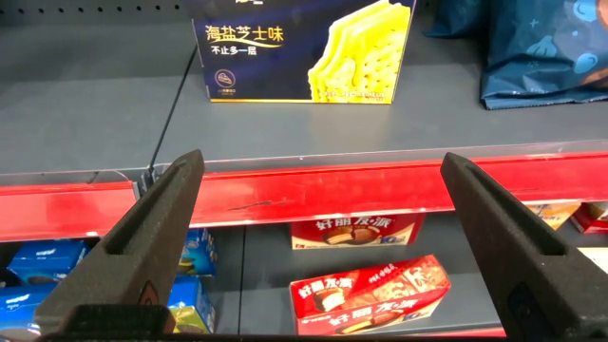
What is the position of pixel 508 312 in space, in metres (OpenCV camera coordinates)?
(0.056, 0.038, 0.083)

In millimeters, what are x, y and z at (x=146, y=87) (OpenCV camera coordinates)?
(-156, -84, 307)

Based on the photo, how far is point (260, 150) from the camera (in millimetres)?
243

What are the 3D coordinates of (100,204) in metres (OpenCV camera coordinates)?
(-0.148, 0.024, 0.225)

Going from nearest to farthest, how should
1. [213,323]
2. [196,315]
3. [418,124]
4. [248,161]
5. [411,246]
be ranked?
[248,161] → [418,124] → [196,315] → [213,323] → [411,246]

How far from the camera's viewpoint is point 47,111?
275 millimetres

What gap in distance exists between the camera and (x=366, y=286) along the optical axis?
1.623 ft

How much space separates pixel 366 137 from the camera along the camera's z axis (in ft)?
0.850

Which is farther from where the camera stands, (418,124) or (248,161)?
(418,124)

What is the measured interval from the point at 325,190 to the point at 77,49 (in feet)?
1.149

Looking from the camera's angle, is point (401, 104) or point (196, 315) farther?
point (196, 315)

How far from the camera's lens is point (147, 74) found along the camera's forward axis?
32.6cm

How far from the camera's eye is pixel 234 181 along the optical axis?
233 millimetres

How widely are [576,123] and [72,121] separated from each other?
0.439m

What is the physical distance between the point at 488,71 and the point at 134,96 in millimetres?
344

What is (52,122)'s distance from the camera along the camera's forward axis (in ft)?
0.867

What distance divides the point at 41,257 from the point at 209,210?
1.551 ft

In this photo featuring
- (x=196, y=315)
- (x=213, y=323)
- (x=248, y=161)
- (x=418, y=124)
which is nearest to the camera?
(x=248, y=161)

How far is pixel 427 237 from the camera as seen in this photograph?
0.685 m

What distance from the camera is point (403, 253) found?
0.660 m

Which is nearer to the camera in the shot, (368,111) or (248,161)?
(248,161)

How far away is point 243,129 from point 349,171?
0.313ft

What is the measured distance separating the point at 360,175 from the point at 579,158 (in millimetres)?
175
